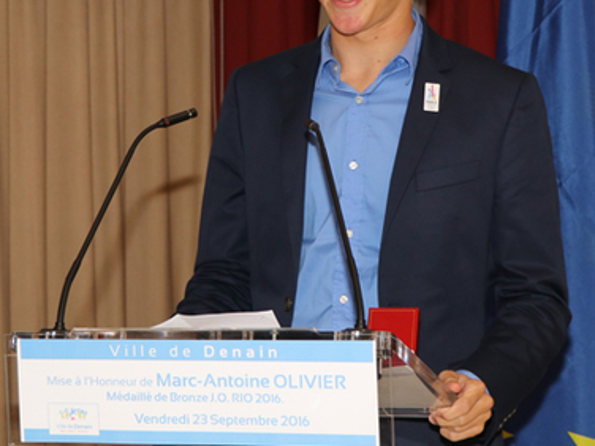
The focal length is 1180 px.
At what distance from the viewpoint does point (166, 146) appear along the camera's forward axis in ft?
13.2

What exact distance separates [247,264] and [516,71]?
0.55 metres

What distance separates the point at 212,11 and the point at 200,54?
0.58ft

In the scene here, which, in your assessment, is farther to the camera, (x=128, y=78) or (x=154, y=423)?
(x=128, y=78)

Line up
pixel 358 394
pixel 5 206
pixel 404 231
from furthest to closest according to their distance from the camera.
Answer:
1. pixel 5 206
2. pixel 404 231
3. pixel 358 394

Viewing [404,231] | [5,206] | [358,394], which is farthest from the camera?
[5,206]

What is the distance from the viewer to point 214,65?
4.22 metres

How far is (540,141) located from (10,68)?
2164 mm

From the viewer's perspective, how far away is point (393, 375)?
1.24m

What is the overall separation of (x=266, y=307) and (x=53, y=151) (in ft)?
6.61

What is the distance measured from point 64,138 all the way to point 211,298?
6.49 feet

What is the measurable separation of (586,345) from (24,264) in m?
1.70

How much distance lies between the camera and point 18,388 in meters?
1.31

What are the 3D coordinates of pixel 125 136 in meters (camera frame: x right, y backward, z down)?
(-0.57, -3.90, -0.29)

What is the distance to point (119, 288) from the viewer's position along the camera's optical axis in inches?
153

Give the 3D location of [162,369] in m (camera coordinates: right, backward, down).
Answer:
(-0.14, -1.26, 0.16)

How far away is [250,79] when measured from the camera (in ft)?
6.44

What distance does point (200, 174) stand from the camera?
4.10 meters

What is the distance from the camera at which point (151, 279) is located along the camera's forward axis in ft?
13.0

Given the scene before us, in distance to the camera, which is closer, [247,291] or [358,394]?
[358,394]

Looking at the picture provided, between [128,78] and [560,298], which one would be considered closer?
[560,298]

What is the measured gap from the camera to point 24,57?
358cm

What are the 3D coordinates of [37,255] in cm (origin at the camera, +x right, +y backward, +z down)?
(-79, -359, 10)
